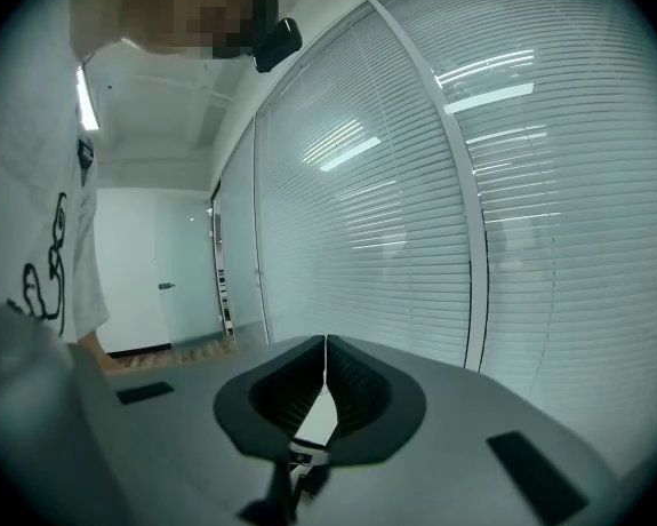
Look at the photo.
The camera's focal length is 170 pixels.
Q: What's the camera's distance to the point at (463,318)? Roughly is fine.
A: 13 inches
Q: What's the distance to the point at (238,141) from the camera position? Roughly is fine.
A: 50 inches
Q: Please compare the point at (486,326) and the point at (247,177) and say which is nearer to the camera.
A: The point at (486,326)
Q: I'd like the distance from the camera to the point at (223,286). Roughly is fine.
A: 96 inches
